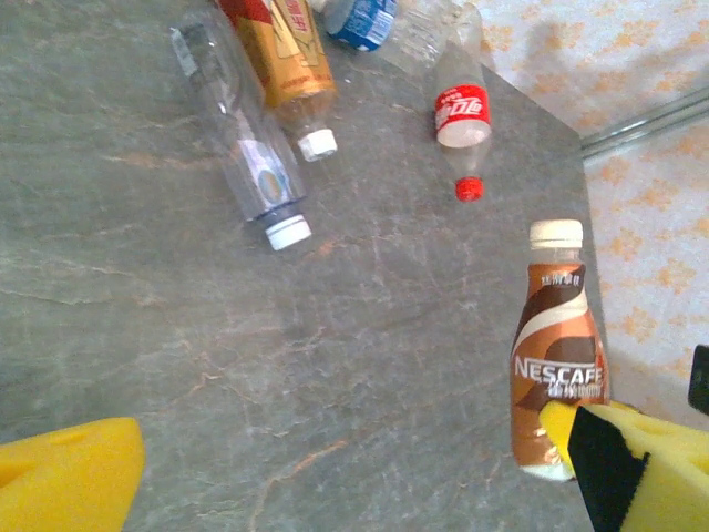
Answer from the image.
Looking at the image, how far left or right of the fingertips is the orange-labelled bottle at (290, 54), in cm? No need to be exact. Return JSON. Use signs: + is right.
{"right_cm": -5}

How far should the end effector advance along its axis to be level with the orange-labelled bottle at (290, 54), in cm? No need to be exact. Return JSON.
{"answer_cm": 31}

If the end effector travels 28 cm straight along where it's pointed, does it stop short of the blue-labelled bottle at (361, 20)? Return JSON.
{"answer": true}

